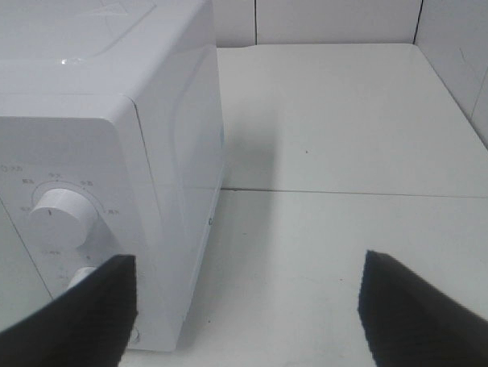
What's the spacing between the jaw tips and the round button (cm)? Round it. 17 cm
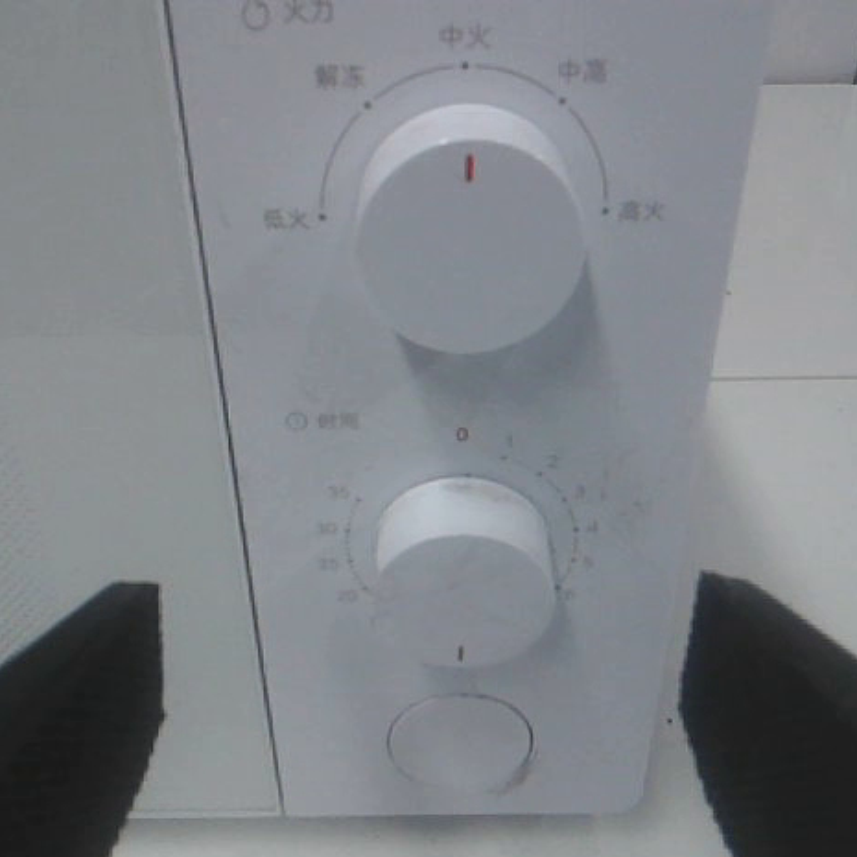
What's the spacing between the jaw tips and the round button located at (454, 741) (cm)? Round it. 12 cm
